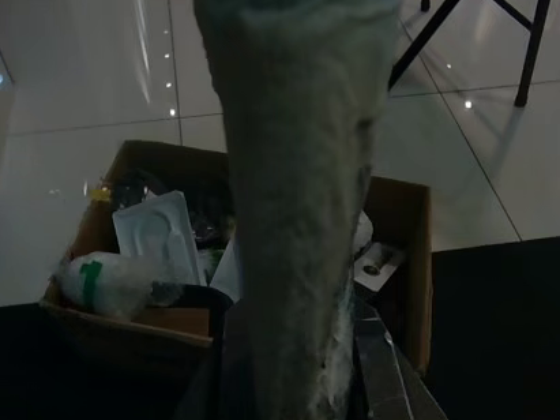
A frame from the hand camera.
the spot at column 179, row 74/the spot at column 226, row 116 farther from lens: The spot at column 179, row 74.
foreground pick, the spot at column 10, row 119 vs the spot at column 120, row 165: The spot at column 120, row 165.
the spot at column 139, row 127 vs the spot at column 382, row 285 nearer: The spot at column 382, row 285.
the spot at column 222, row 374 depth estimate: 70mm.
